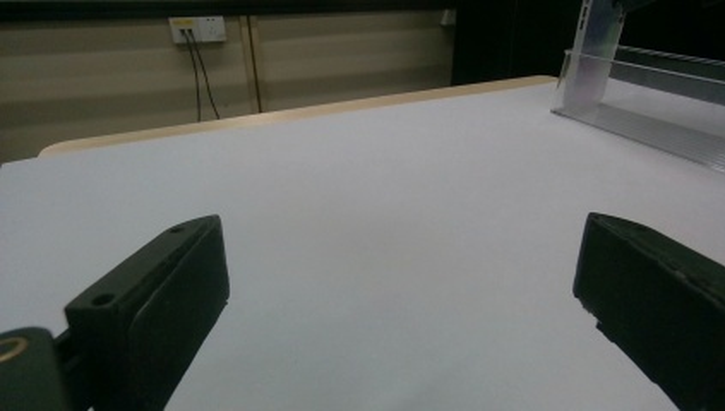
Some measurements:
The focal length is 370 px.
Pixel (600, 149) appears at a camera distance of 15 inches.
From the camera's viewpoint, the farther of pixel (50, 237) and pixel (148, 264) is pixel (50, 237).
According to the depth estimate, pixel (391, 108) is 18 inches from the camera.
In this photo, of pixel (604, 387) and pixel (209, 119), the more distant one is pixel (209, 119).
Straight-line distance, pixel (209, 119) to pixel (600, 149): 53 inches.
